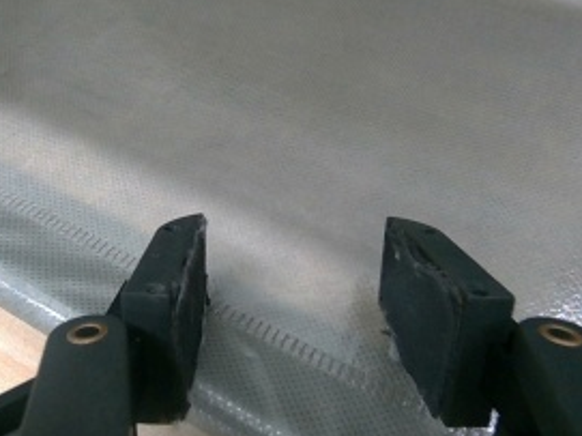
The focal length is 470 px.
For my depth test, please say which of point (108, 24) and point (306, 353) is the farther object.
point (108, 24)
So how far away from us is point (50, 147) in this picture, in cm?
13.3
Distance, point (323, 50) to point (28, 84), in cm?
10.3
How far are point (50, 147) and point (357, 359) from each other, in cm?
10.5
